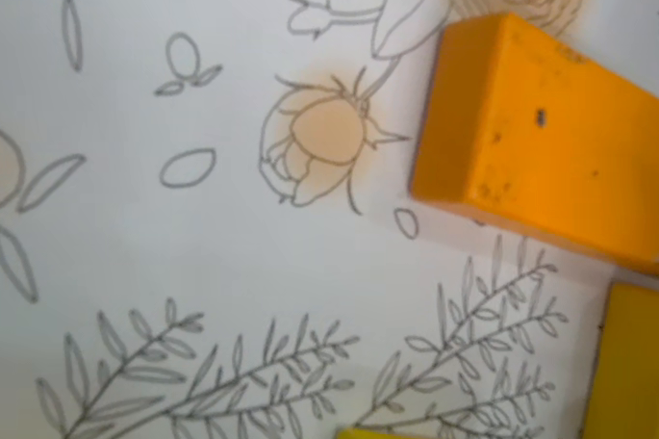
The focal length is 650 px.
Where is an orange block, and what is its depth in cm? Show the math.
Position in the image: (554, 153)
Edges: (569, 247), (623, 78)
Size in pixels = sqrt((623 - 569)^2 + (247 - 78)^2) = 177 px
Physical size ≈ 2.9 cm
Depth = focal length * physical size / size in pixels = 650 * 2.9 / 177 = 10.6 cm
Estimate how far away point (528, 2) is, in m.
0.119
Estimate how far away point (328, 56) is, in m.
0.098
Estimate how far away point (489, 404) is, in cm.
12.0
